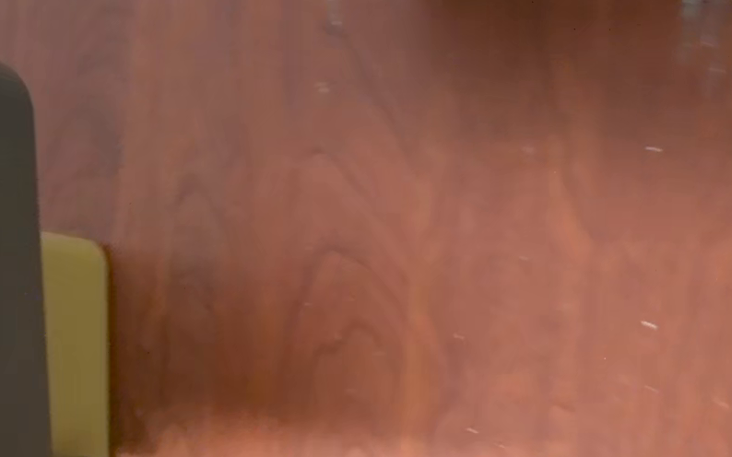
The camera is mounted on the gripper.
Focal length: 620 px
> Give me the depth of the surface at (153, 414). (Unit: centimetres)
27.0
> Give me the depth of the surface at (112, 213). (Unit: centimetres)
29.0
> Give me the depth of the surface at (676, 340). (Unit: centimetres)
21.1
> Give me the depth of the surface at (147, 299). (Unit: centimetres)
27.8
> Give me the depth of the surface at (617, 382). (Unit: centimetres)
21.5
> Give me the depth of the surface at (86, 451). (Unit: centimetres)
26.6
